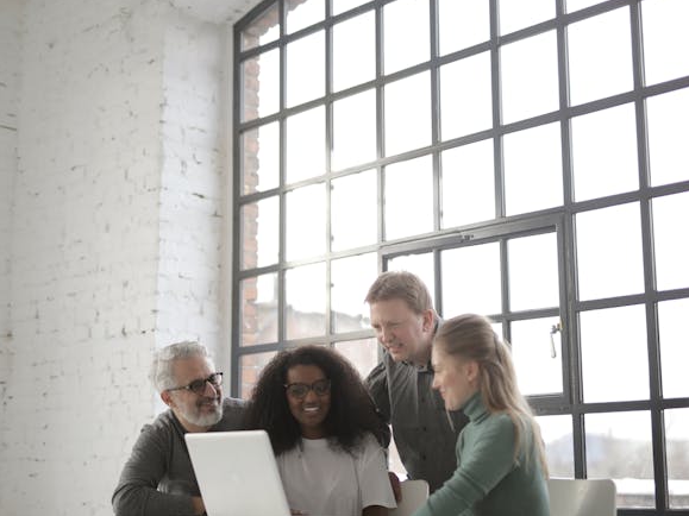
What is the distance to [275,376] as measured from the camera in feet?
12.1

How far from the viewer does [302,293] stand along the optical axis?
5.75 m

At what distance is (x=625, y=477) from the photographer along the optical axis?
421 centimetres

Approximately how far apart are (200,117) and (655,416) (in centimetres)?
310

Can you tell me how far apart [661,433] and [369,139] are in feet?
6.85

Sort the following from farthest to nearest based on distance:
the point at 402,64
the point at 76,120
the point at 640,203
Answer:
1. the point at 76,120
2. the point at 402,64
3. the point at 640,203

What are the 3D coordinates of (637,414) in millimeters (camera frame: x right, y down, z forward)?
(1061, 567, 4185)

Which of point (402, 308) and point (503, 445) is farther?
point (402, 308)

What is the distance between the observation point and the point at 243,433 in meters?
3.09

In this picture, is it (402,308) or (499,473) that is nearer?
(499,473)

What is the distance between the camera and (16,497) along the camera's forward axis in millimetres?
6539

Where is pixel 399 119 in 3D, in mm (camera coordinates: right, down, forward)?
(255, -646, 5344)

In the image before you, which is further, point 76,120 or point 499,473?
point 76,120

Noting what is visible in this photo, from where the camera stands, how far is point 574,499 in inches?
130

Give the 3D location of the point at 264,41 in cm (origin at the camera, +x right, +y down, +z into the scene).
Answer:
(-44, -119, 627)

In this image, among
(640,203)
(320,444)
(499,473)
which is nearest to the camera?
(499,473)

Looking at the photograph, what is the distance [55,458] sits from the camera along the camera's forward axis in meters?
6.35

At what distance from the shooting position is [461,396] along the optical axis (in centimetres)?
310

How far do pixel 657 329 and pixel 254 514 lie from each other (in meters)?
1.74

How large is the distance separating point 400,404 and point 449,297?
44.9 inches

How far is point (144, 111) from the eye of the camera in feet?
20.1

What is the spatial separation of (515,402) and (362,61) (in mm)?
2904

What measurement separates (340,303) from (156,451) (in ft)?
5.88
